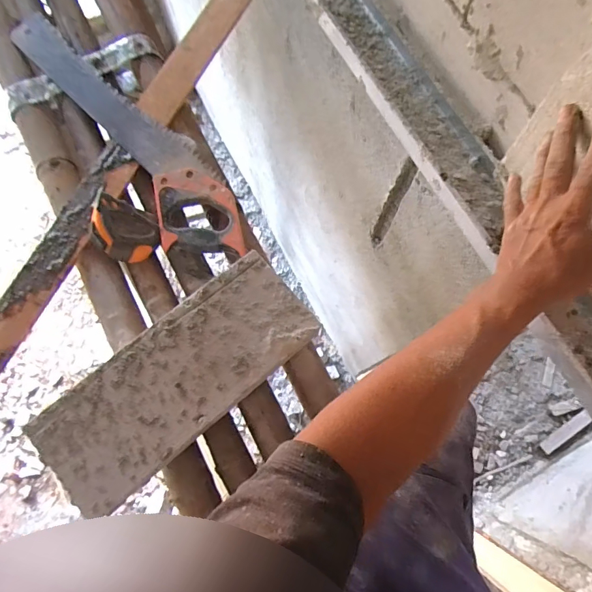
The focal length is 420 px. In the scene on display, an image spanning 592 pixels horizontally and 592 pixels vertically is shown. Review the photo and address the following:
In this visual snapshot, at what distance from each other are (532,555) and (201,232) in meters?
1.743

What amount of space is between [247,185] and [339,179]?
5.020ft

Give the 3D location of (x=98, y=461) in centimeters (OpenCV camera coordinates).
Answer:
(-21.9, 18.4, 46.9)

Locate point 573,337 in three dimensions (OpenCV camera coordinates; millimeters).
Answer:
(320, 48, 471)

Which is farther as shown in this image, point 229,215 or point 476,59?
point 229,215

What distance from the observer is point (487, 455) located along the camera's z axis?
2.169m

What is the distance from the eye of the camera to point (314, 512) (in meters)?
0.236

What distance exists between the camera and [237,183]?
246.4 centimetres

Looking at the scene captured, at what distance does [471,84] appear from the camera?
1.656 feet

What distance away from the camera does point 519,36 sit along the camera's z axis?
41.6 centimetres

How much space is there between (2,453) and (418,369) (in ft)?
8.497

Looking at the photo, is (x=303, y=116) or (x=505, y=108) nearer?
(x=505, y=108)

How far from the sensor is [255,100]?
1.429 metres

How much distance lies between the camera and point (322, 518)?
9.29 inches

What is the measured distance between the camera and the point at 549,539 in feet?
5.151

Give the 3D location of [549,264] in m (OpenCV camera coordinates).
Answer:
(0.197, -0.025, 0.318)

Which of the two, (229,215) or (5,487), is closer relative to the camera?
(229,215)

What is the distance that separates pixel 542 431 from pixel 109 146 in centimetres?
239.0

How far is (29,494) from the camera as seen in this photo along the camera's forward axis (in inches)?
84.90

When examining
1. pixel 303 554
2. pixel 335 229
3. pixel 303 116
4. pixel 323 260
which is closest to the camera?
pixel 303 554

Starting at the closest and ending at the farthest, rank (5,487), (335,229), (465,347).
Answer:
(465,347)
(335,229)
(5,487)

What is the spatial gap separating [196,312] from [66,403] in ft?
0.577

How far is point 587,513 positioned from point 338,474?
184.7 cm
